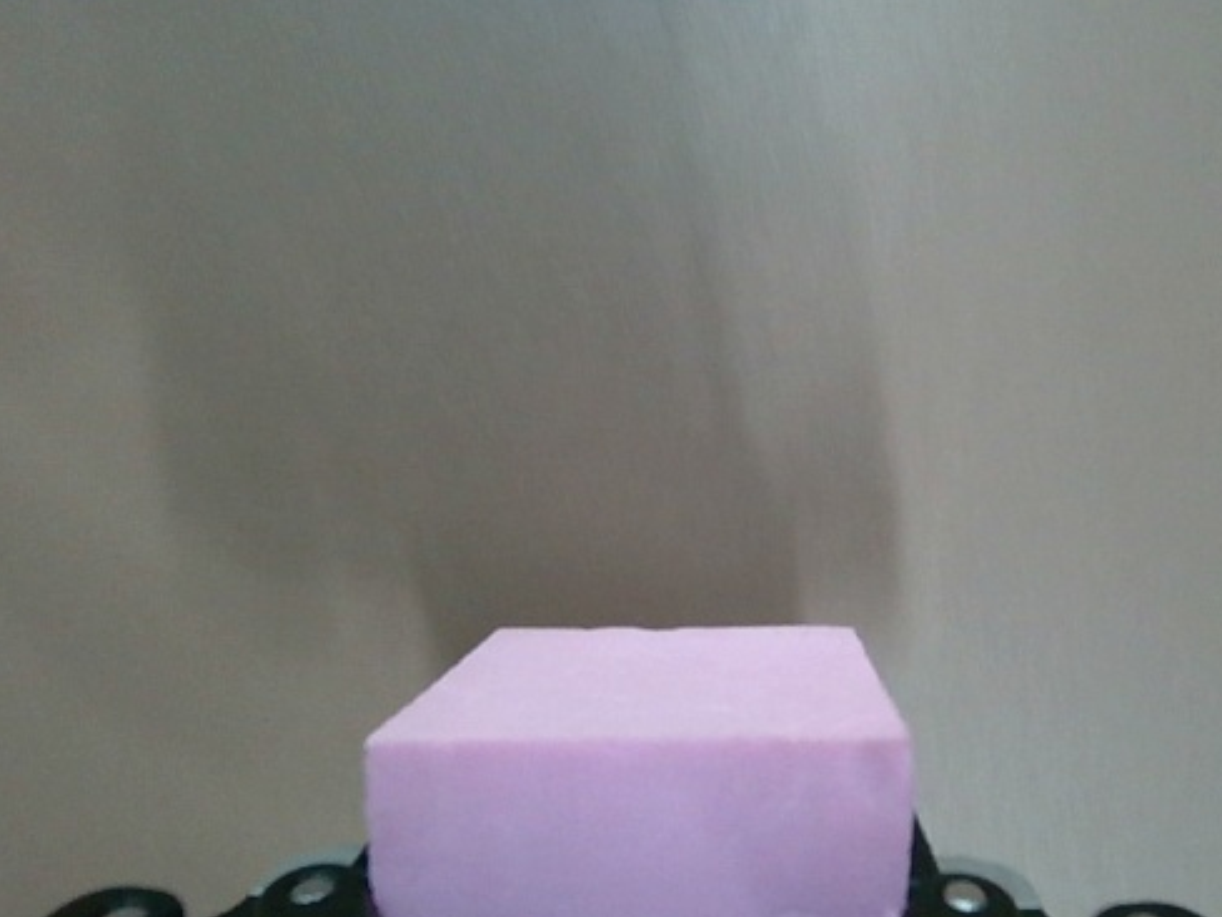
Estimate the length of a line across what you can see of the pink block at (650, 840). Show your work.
Real size: about 6.1 cm
Edges: (371, 840), (907, 840)
Size in the image = 907 - 371 = 536 px
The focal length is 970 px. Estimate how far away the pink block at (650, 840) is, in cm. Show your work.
Distance from the camera = focal length * real size / size in the image = 970 * 6.1 / 536 = 11.0 cm
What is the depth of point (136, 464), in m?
0.199
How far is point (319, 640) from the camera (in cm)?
20.0
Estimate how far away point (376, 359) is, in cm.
19.8
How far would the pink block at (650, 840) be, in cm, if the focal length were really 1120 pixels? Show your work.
Distance from the camera = focal length * real size / size in the image = 1120 * 6.1 / 536 = 12.7 cm
